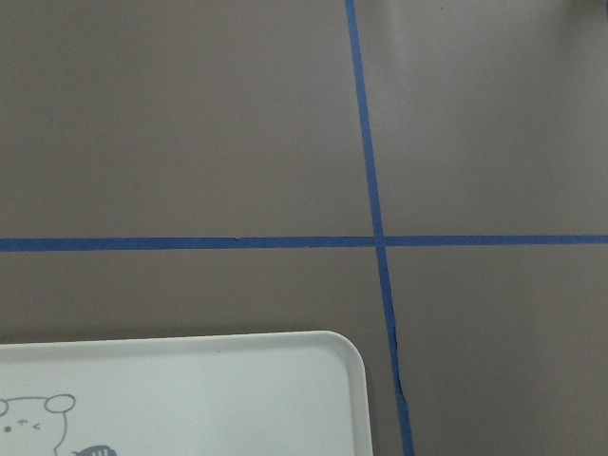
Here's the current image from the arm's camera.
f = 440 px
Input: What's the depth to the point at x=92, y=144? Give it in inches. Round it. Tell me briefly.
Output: The range from the camera to the point at x=92, y=144 is 14 inches.
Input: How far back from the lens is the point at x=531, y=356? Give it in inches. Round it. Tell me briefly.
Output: From the viewpoint of this photo, the point at x=531, y=356 is 17 inches away.
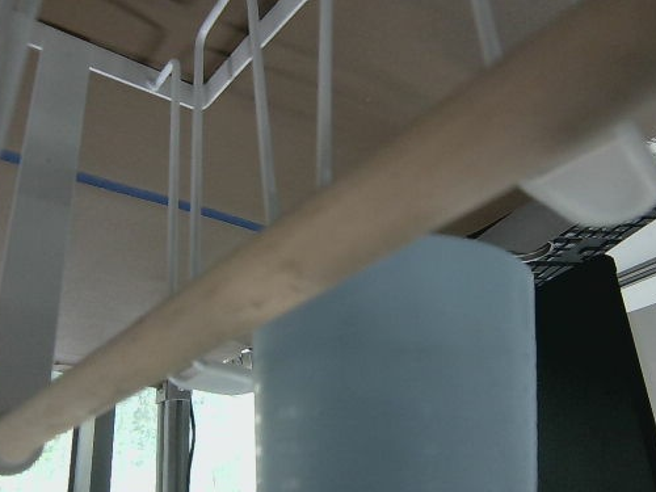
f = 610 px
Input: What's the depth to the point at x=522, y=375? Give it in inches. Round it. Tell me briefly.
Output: The range from the camera to the point at x=522, y=375 is 5 inches.
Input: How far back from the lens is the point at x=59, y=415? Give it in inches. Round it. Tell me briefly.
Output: From the viewpoint of this photo, the point at x=59, y=415 is 6 inches away.
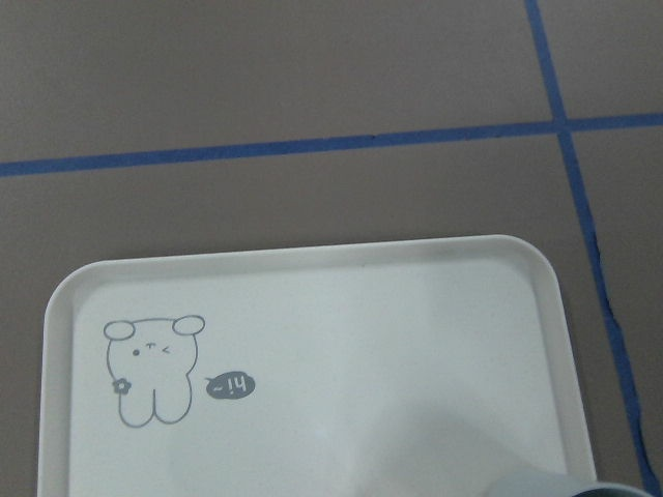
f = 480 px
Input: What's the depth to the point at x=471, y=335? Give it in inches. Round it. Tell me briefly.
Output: The range from the camera to the point at x=471, y=335 is 12 inches.
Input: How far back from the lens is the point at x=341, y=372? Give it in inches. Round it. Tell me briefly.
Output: From the viewpoint of this photo, the point at x=341, y=372 is 12 inches away.
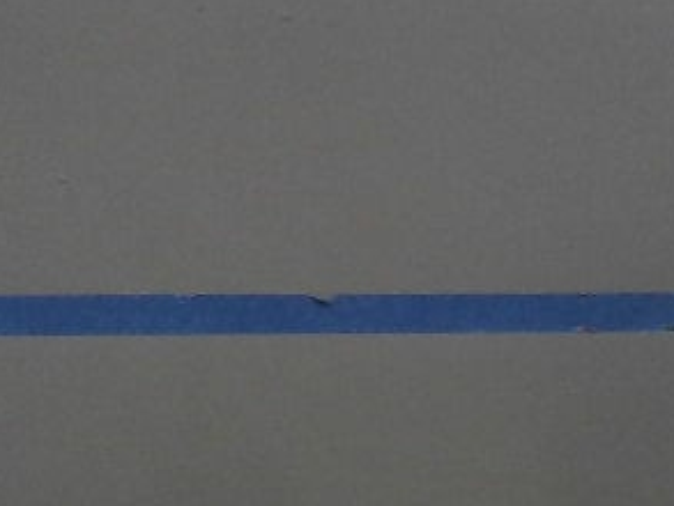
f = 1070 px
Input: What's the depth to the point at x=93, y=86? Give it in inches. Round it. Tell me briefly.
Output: The range from the camera to the point at x=93, y=86 is 11 inches.
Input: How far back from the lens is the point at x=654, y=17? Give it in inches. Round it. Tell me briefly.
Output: From the viewpoint of this photo, the point at x=654, y=17 is 11 inches away.
